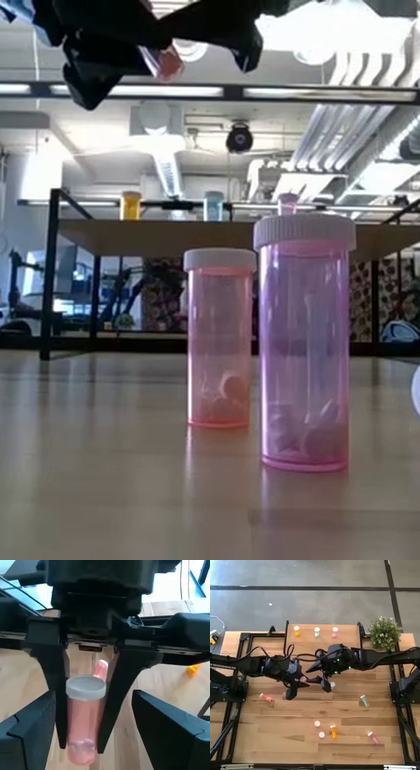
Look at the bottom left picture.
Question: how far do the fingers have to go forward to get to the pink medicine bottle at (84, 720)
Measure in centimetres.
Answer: 2.0 centimetres

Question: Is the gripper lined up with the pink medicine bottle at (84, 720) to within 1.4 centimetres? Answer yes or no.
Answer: No

